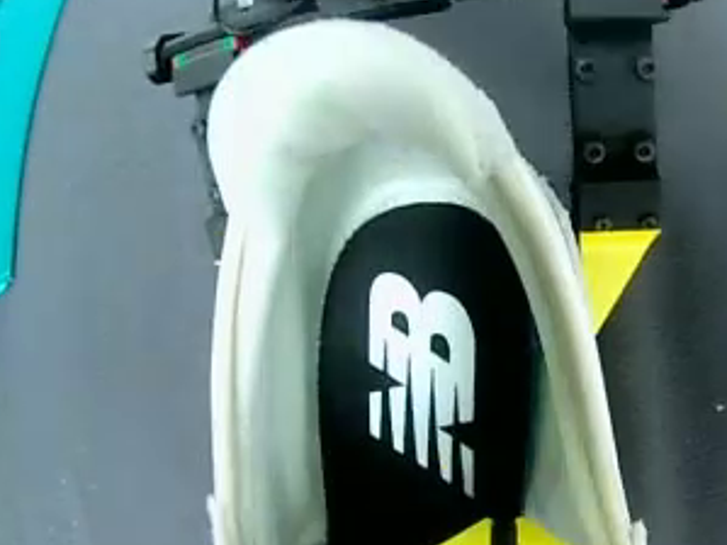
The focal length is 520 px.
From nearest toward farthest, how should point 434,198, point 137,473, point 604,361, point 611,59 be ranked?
point 611,59
point 434,198
point 604,361
point 137,473

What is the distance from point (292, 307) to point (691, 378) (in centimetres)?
13.0

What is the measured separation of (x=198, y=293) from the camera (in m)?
0.206

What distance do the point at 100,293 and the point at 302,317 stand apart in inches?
5.95

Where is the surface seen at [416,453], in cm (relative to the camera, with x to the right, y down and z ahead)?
(1.3, 4.7, 12.8)

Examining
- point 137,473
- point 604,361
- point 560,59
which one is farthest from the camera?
point 137,473

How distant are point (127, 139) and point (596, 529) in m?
0.256

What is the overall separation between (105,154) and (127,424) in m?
0.133

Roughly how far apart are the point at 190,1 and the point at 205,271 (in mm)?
157

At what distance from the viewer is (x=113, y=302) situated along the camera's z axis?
22.2cm

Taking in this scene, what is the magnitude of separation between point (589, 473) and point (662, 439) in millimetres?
89

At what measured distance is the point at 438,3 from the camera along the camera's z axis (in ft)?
0.344

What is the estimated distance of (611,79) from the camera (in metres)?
0.103

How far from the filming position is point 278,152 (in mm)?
89

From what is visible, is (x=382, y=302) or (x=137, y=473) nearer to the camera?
(x=382, y=302)

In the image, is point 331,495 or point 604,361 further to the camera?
point 604,361

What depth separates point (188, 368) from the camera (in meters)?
0.202

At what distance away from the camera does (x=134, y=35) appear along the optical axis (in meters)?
0.255

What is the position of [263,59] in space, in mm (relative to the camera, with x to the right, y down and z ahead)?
(-18, -34, 77)

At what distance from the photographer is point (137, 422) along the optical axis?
0.683ft

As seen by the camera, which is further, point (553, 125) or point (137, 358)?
point (137, 358)

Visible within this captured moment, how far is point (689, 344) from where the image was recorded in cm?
14.5

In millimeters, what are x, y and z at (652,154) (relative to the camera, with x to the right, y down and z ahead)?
(66, -30, 104)
